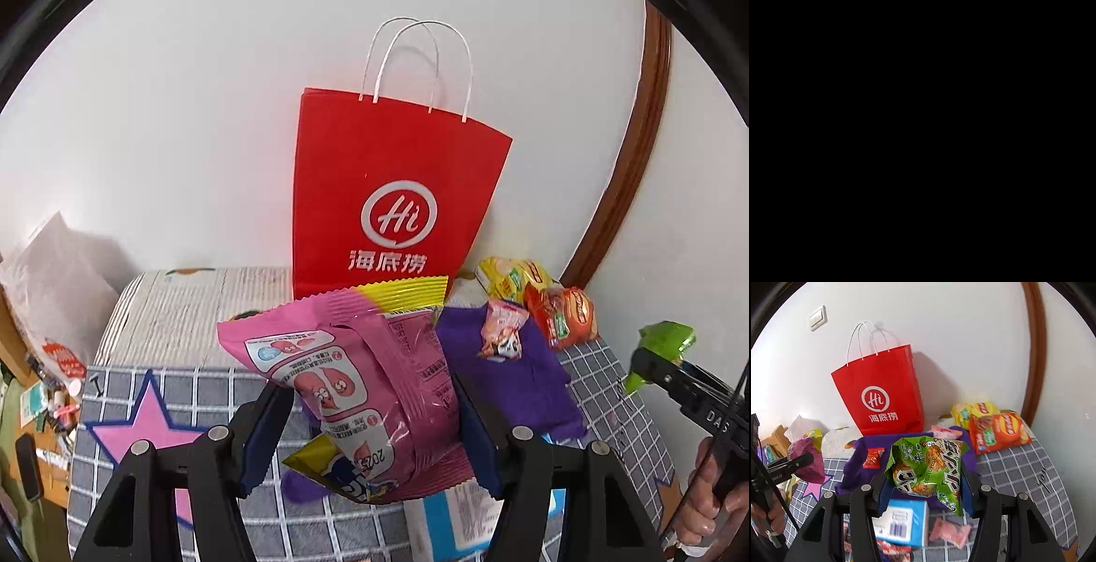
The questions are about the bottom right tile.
distance from camera to the surface at column 964, row 425: 39.0 centimeters
camera-to-green bag at pixel column 928, row 467 distance: 9.4 centimeters
range the green bag at pixel column 928, row 467 to the surface at column 897, row 478: 2.4 centimeters
est. distance the surface at column 884, row 357 to the surface at column 878, row 420: 19.9 centimeters
the surface at column 884, row 357 camera distance: 27.0 centimeters
